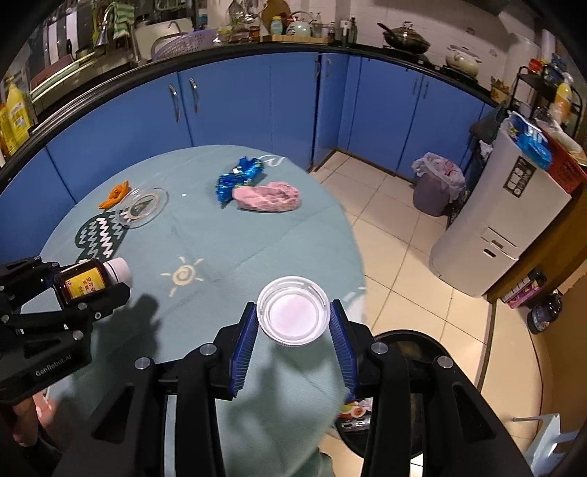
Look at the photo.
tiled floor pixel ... 396,235
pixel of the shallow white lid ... 292,311
